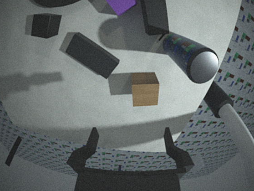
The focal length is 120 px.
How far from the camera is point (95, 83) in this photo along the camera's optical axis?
0.997 ft

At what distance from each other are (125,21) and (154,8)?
0.077m

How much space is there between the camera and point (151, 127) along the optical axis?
1.305 feet

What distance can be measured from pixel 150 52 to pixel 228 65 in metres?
1.437

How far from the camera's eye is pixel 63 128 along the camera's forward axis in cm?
41.7

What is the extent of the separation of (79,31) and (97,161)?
2.753 meters

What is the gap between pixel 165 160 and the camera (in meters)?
2.367

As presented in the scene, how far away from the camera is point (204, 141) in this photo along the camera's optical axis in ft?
6.503

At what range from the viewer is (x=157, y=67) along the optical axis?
10.87 inches

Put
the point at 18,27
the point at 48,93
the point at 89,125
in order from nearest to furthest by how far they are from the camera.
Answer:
the point at 18,27
the point at 48,93
the point at 89,125

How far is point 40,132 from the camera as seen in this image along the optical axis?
45.1 cm

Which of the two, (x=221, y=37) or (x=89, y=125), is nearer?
(x=221, y=37)

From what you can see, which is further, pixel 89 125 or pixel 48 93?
pixel 89 125

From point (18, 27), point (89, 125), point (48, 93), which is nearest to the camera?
point (18, 27)

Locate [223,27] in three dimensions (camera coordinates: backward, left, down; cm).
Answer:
(-20.0, -23.4, -17.0)

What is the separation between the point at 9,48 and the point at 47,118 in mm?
284

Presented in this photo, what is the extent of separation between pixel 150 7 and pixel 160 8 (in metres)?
0.016

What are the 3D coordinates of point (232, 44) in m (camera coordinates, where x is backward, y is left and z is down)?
(-0.912, -1.163, -0.586)

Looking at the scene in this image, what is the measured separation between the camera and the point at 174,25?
21.6cm

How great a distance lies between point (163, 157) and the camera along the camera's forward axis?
2246mm

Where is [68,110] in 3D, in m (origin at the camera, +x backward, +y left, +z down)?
(-0.361, 0.191, 0.047)

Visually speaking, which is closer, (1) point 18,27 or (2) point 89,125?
(1) point 18,27

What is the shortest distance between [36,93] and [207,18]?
0.518 meters
